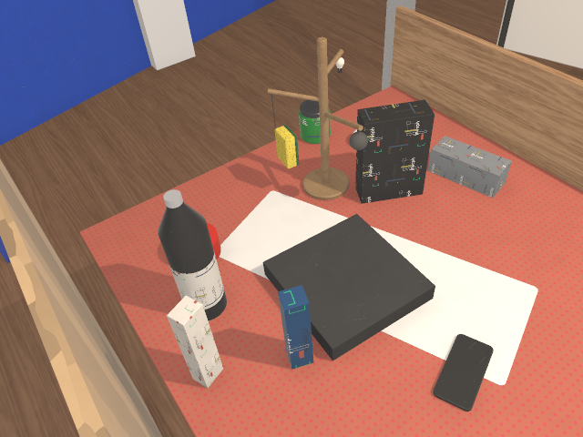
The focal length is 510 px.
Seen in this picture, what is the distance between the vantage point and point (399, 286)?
1.027m

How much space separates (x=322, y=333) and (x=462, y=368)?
0.854ft

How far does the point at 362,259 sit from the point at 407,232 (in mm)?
171

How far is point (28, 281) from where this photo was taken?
21.76 inches

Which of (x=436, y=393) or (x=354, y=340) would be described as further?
(x=354, y=340)

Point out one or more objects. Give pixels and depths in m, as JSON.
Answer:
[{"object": "jar", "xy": [311, 122], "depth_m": 1.403}, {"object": "ball", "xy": [358, 140], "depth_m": 1.064}, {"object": "sponge", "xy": [287, 147], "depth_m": 1.186}, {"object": "box", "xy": [196, 340], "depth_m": 0.850}]

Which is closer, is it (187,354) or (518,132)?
(187,354)

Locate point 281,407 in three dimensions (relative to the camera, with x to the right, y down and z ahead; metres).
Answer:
(-0.017, 0.338, 0.910)

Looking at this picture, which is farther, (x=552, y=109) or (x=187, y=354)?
(x=552, y=109)

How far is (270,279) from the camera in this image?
1.107 meters

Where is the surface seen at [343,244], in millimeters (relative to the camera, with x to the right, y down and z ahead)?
(115, 57, 1118)

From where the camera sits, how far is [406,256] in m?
1.138

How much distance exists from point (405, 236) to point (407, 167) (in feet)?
0.538

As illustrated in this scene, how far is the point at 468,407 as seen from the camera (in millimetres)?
877

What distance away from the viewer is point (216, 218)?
1.270 metres

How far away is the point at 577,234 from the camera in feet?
3.772

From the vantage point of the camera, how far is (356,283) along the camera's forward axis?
1039 millimetres

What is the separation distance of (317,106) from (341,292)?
0.600 m
